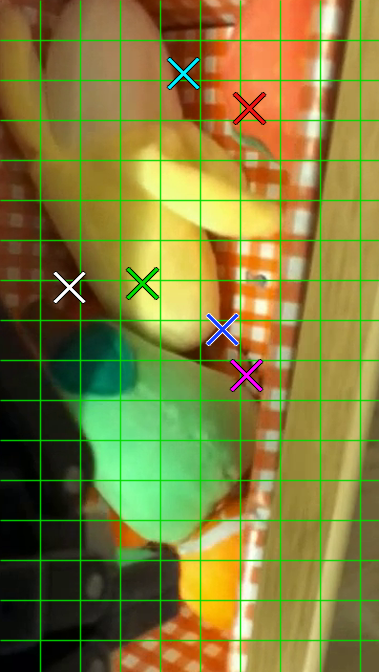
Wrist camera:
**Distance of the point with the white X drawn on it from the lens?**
30.1 cm.

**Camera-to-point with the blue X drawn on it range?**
31.1 cm.

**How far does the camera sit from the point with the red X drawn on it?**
25.3 cm.

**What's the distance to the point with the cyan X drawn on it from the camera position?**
31.7 cm.

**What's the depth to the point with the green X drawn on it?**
28.3 cm.

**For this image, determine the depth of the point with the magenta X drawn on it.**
30.4 cm.

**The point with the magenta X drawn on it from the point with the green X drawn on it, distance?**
5.6 cm.

